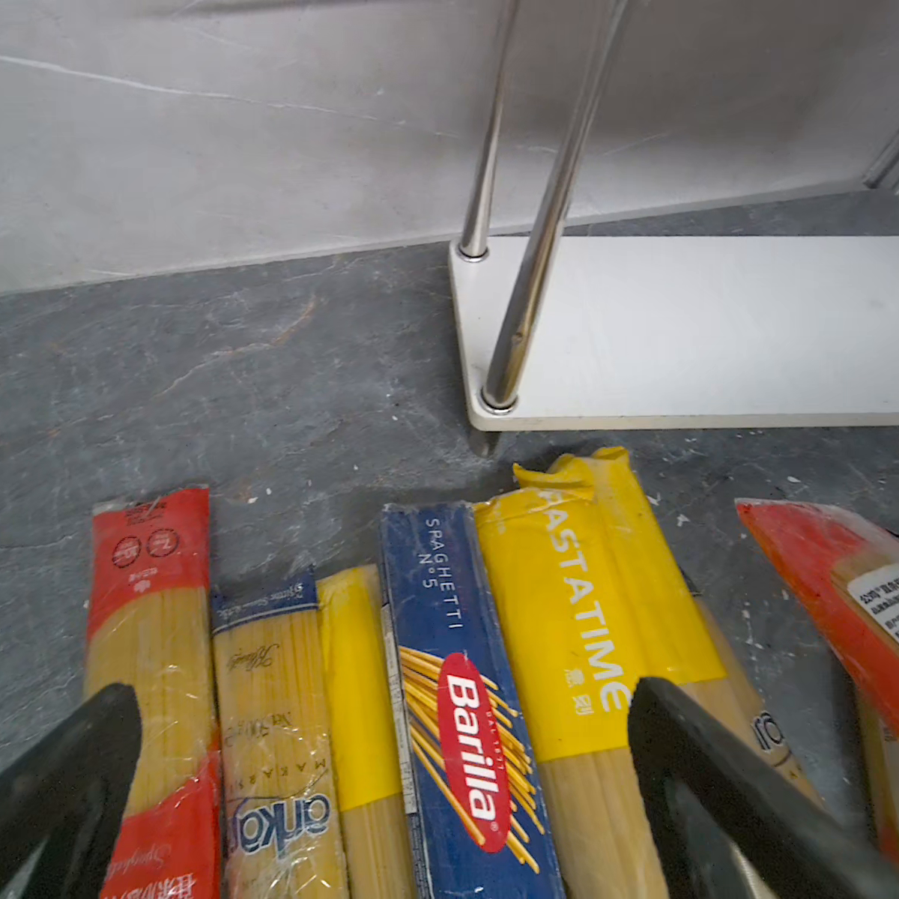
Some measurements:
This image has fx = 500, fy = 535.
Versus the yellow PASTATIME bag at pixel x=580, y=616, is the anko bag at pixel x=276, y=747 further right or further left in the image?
left
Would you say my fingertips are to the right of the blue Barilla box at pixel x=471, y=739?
no
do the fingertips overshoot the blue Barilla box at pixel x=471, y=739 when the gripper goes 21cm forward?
yes
